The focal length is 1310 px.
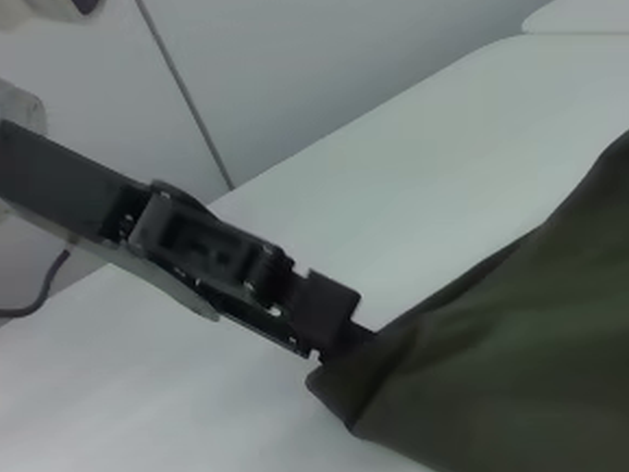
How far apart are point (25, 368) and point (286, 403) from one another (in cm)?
21.7

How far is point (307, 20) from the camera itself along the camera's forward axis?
2.891 feet

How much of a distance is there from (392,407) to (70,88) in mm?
437

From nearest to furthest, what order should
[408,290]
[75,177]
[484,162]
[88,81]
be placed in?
[75,177], [408,290], [484,162], [88,81]

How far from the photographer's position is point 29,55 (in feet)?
2.672

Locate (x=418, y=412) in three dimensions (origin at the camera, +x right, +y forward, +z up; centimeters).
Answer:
(3.6, 45.3, -6.0)

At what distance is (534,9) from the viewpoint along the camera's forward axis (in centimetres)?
94.4

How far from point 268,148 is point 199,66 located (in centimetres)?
7.4

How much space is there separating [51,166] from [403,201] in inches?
11.02

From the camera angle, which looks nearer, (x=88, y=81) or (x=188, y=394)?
(x=188, y=394)

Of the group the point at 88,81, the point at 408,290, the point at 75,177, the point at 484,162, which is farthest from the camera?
the point at 88,81

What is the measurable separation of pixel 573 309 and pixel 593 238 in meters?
0.046

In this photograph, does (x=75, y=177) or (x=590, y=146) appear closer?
(x=75, y=177)

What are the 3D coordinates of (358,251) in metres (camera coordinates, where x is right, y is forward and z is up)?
(0.021, 0.641, -0.007)

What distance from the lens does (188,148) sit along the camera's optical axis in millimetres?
864

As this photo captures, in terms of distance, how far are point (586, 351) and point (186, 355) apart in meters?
0.231

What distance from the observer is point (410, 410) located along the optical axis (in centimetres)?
45.6

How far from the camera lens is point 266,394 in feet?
1.772

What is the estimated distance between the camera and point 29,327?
752 millimetres

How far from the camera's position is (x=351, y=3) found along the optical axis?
890mm

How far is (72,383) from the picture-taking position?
2.113ft

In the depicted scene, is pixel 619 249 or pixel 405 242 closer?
pixel 619 249

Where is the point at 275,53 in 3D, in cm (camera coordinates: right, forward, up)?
(-2.6, 87.7, 12.2)
